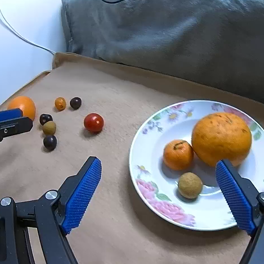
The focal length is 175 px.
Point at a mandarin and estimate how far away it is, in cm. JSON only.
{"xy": [178, 155], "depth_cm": 19.1}
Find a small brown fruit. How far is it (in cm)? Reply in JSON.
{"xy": [190, 185], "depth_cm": 17.0}
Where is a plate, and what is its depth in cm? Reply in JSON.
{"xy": [147, 139], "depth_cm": 22.1}
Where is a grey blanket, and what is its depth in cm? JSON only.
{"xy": [212, 34], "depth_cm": 22.3}
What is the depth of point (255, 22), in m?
0.181
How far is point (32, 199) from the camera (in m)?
0.179
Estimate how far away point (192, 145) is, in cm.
19.4
